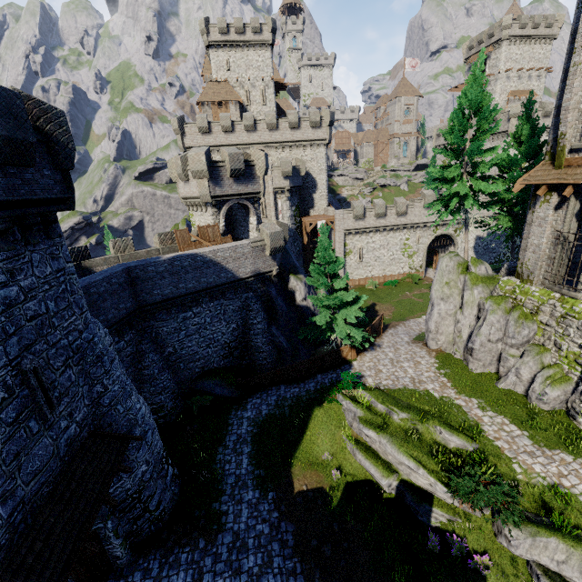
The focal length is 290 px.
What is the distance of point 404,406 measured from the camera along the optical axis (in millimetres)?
15461

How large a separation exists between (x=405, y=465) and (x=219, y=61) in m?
58.2

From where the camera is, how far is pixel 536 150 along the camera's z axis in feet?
68.6

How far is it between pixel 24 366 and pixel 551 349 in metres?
22.6

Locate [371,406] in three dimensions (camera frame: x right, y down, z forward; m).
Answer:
(4.46, 6.42, 16.12)

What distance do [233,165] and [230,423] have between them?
62.6ft

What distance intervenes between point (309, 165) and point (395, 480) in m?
39.7

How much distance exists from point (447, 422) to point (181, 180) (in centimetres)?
2554

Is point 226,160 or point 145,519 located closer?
point 145,519

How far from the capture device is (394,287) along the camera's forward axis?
41.1m

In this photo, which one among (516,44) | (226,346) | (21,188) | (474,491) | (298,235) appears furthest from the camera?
(516,44)

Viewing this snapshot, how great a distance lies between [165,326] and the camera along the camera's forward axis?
769 inches

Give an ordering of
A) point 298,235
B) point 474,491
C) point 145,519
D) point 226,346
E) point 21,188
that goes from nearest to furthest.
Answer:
point 21,188 → point 474,491 → point 145,519 → point 226,346 → point 298,235

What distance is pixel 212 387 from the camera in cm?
2131

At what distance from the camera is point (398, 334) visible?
86.6 ft

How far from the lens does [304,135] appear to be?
40.6m

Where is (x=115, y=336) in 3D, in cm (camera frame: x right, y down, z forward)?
(-990, 258, 1638)

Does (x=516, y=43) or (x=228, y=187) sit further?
(x=516, y=43)

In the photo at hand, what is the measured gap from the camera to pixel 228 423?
18953 mm

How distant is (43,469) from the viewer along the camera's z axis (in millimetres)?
8336

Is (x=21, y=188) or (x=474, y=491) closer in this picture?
(x=21, y=188)

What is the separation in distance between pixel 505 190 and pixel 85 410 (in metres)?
29.7

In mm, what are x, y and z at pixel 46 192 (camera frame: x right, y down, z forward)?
(-7650, -3091, 9117)
